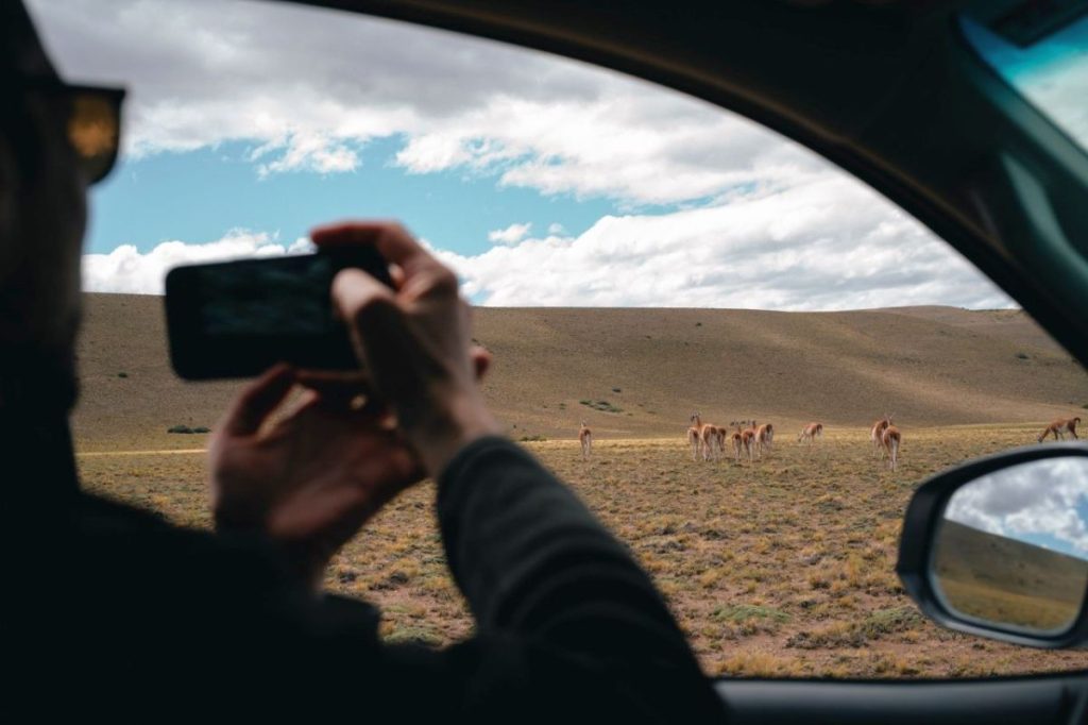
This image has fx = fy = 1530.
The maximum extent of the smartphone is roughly 13.6 centimeters.
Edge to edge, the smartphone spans 6.3 centimeters.
